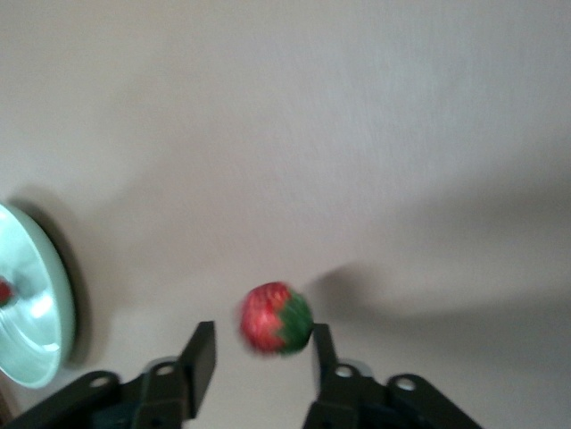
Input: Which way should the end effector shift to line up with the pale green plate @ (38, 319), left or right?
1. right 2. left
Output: 2
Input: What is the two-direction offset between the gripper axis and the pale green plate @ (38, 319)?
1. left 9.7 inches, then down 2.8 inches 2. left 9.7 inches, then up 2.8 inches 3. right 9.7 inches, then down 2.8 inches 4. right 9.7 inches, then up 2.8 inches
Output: 1
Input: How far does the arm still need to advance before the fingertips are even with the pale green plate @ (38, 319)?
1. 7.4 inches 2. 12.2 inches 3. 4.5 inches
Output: 1
